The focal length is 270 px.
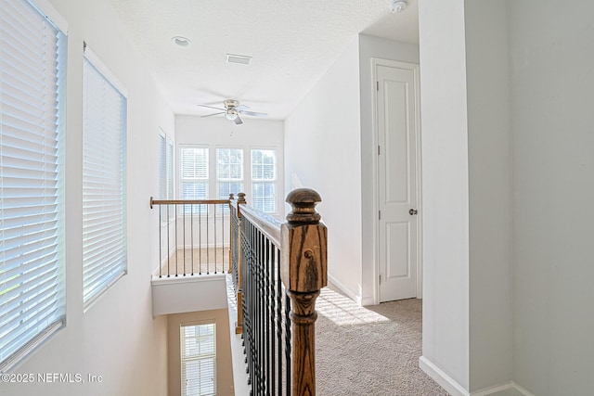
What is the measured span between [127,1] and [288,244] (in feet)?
9.13

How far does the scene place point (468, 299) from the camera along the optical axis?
4.79 ft

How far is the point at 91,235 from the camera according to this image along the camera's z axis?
2.01 metres

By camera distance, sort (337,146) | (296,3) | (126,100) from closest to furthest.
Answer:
1. (296,3)
2. (126,100)
3. (337,146)

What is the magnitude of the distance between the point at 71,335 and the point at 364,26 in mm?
3350

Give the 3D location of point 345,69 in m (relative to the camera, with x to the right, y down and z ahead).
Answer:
(0.54, -1.44, 3.05)

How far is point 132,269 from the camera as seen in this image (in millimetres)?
2869

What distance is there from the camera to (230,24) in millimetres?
2611

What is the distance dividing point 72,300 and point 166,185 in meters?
3.50

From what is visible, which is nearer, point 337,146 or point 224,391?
point 337,146

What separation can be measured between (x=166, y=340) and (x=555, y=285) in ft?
17.0

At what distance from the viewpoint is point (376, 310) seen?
8.60 feet

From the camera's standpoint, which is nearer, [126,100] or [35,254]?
[35,254]

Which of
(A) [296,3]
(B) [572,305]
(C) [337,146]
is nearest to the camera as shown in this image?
(B) [572,305]

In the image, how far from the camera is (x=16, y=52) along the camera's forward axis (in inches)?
49.3

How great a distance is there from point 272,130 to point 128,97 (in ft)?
11.8

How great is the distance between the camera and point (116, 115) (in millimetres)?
2531

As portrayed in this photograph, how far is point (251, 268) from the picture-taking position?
144 centimetres

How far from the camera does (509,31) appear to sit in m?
1.49

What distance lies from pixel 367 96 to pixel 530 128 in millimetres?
1560

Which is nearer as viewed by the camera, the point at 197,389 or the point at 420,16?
the point at 420,16

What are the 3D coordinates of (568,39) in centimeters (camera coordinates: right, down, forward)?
(123, -72, 124)

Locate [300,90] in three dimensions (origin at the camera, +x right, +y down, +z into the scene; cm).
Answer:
(5, -171, 434)
